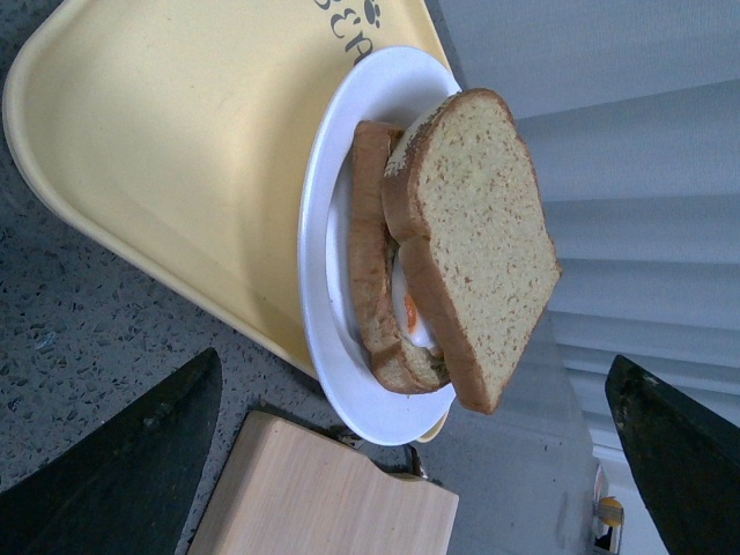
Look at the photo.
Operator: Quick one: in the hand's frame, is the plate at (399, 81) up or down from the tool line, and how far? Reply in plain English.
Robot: The up/down offset of the plate at (399, 81) from the tool axis, in the gripper's frame, is 0.04m up.
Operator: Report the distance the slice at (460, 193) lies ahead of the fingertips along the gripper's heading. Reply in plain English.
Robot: Only counting the approach direction, the slice at (460, 193) is forward of the fingertip plane by 0.11m.
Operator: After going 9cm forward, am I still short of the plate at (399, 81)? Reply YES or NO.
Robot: YES
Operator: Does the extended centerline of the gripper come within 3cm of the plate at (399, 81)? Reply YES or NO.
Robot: NO
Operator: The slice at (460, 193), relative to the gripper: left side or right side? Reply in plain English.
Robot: For alignment with the slice at (460, 193), the direction of travel is right.
